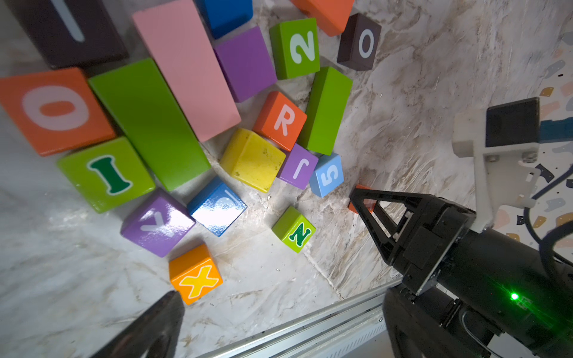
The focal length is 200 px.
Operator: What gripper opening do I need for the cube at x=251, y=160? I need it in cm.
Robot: 3.7 cm
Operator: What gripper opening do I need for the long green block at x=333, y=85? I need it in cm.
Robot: 3.2 cm
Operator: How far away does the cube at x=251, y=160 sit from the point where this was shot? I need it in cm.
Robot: 12.4 cm
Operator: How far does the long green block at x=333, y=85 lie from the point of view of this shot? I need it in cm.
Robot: 15.6 cm
